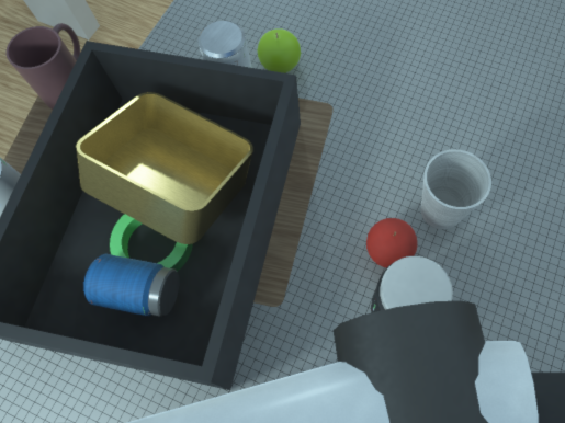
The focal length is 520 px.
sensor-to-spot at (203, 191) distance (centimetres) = 73.8
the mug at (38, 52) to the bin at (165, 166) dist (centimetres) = 27.7
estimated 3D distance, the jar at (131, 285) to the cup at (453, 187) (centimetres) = 44.5
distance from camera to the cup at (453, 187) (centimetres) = 72.0
